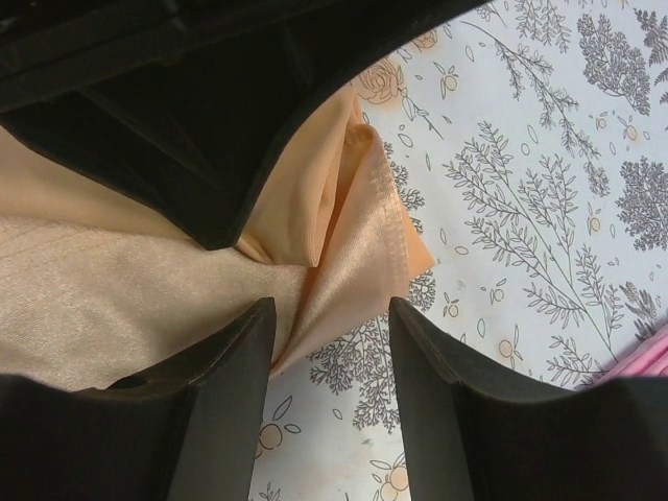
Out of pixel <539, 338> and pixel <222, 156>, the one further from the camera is pixel <539, 338>.
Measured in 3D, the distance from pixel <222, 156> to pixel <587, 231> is 21.4 centimeters.
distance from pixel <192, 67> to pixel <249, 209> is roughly 4.8 centimeters
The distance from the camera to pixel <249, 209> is 12.6 centimeters.
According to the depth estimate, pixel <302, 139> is 15.1 centimeters from the camera.
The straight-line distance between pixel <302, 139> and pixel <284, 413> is 10.6 centimeters.
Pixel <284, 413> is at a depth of 16.2 centimeters.
